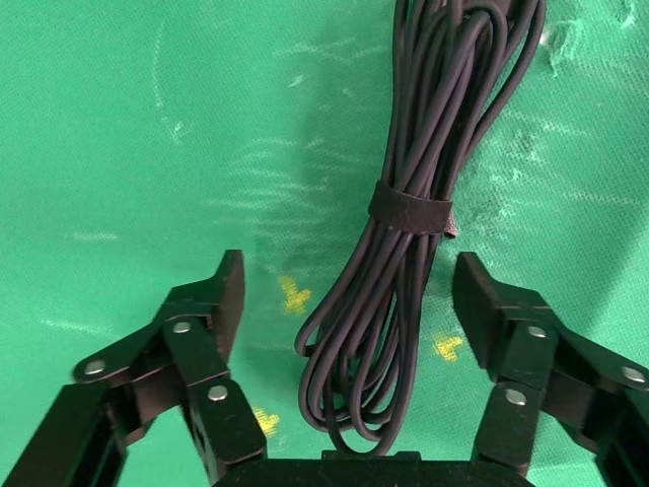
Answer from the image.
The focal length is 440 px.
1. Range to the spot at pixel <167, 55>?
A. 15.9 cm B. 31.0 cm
A. 15.9 cm
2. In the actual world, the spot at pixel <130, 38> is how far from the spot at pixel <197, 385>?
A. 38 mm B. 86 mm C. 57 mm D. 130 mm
D. 130 mm
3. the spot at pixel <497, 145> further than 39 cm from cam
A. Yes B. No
B. No
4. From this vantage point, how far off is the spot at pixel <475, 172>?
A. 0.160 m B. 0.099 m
A. 0.160 m
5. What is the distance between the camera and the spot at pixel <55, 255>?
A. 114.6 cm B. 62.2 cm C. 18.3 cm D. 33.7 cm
C. 18.3 cm
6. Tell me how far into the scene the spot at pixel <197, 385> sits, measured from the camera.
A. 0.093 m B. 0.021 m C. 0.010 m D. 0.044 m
A. 0.093 m
